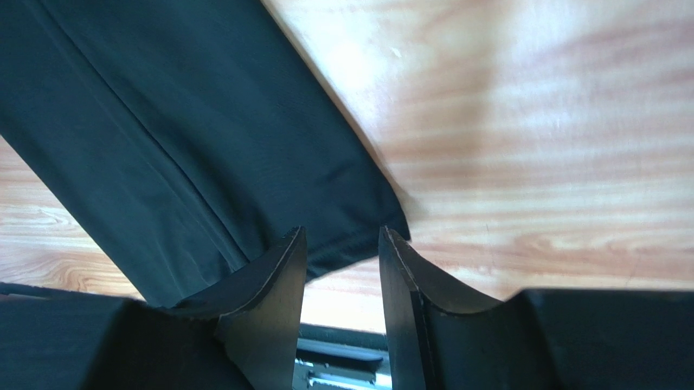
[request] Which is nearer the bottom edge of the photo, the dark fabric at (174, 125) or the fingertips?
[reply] The fingertips are closer to the bottom edge than the dark fabric at (174, 125).
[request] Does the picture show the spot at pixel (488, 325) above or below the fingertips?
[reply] The spot at pixel (488, 325) appears below the fingertips in the picture.
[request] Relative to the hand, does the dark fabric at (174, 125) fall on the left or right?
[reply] Left, that's it.
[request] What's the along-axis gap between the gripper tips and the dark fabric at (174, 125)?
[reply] Still 8.2 centimeters.
